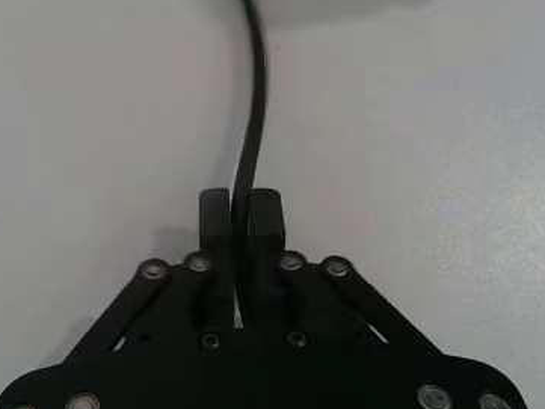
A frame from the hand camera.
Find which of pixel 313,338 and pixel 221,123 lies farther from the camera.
Pixel 221,123.
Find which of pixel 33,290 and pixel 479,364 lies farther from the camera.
Pixel 33,290.
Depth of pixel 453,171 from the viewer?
195 millimetres.
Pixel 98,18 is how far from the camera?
209 millimetres.
